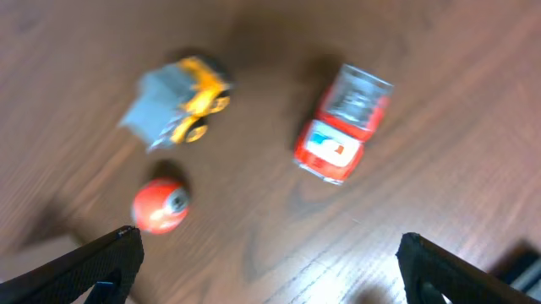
[request] Find the left/right offset of the red ball relative to the tips of the gripper. Report lengths in centimetres.
[reply] left by 11.2
[request] Is the red ball beyond where the jaws end up after a 34 cm advance along their pointing direction? Write 1 for yes and 0 for no.
[reply] 0
